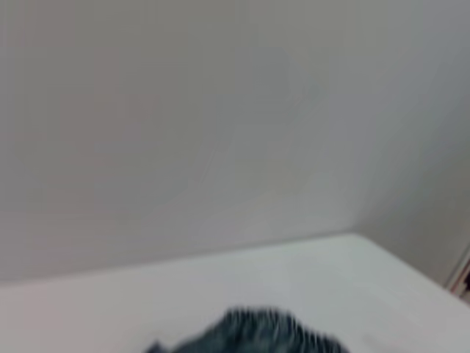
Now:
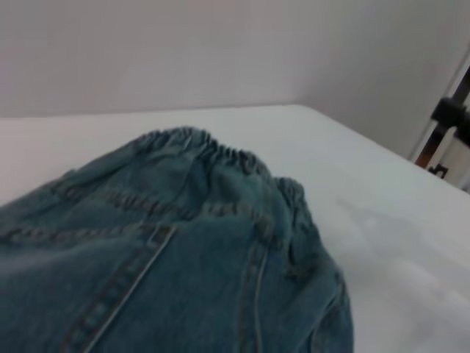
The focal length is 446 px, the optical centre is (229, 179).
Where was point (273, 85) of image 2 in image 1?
[319, 227]
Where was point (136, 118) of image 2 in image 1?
[192, 277]
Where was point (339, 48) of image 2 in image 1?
[382, 188]
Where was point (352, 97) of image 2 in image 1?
[393, 227]
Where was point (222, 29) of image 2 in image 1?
[276, 187]
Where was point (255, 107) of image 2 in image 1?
[302, 250]
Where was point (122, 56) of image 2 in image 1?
[184, 224]
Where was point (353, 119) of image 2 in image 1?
[393, 246]
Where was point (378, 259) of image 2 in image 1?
out of view
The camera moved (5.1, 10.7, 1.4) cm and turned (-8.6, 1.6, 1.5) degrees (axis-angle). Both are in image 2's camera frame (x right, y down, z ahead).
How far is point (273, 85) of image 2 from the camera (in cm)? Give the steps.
In image 1: (319, 227)
Lens distortion: small
With the camera's turn undone = (319, 227) rotated by (8.6, -1.6, -1.5) degrees = (306, 158)
Parallax in y = 158 − 85 = 73 px
Pixels from centre = 158 − 179 = -21 px
Depth = (focal length × move down − pixels from centre × move ahead) ÷ parallax = (446 × 10.7 − (-21) × 1.4) ÷ 73 = (4772.2 − (-29.4)) ÷ 73 = 4801.6 ÷ 73 = 65.8 cm
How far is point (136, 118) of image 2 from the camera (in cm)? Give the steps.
In image 1: (192, 277)
Lens distortion: small
With the camera's turn undone = (192, 277) rotated by (8.6, -1.6, -1.5) degrees = (182, 210)
Parallax in y = 210 − 118 = 92 px
Pixels from centre = 210 − 179 = 31 px
Depth = (focal length × move down − pixels from centre × move ahead) ÷ parallax = (446 × 10.7 − 31 × 1.4) ÷ 92 = (4772.2 − 43.4) ÷ 92 = 4728.8 ÷ 92 = 51.4 cm
